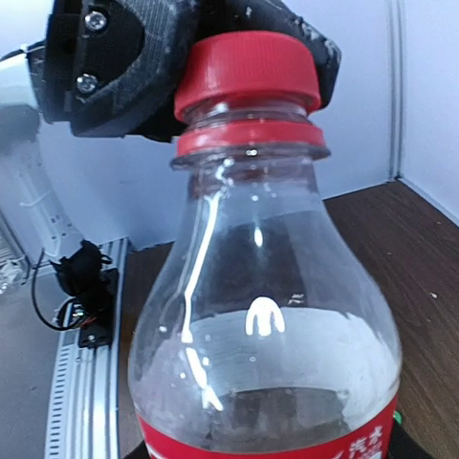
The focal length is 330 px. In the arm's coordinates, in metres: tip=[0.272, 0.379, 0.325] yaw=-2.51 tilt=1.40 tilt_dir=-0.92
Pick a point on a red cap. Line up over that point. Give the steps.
Red cap: pixel (235, 62)
Where the gripper would land: (276, 401)
Offset right in the picture ≈ 0.004 m
Offset up in the picture ≈ 0.018 m
Picture right, in the arm's axes = (cos(yaw), sin(yaw)) = (cos(-2.51), sin(-2.51)) = (-0.807, -0.590)
Picture up, in the arm's axes = (-sin(yaw), cos(yaw)) = (0.590, -0.807)
Move = offset right · picture right + offset up · picture up = 0.004 · (-0.807, -0.590) + 0.018 · (0.590, -0.807) = (0.007, -0.017) m
New position = tip + move = (0.272, 0.379) + (0.007, -0.017) = (0.279, 0.362) m
Distance to move = √(0.007² + (-0.017)²) = 0.018 m
Lined up before the move (within 0.02 m)? 0.018 < 0.02, so yes
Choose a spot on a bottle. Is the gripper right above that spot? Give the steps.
Bottle: pixel (265, 351)
Where the gripper would land: (276, 401)
Offset right in the picture ≈ 0.004 m
Offset up in the picture ≈ -0.017 m (measured in the arm's xy plane; from this camera angle, the point appears above the landing spot)
Picture right, in the arm's axes = (cos(yaw), sin(yaw)) = (cos(-2.51), sin(-2.51)) = (-0.807, -0.590)
Picture up, in the arm's axes = (-sin(yaw), cos(yaw)) = (0.590, -0.807)
Move = offset right · picture right + offset up · picture up = 0.004 · (-0.807, -0.590) + (-0.017) · (0.590, -0.807) = (-0.013, 0.011) m
New position = tip + move = (0.272, 0.379) + (-0.013, 0.011) = (0.259, 0.390) m
Distance to move = √((-0.013)² + 0.011²) = 0.017 m
Lined up (within 0.02 m)? 0.017 < 0.02, so yes
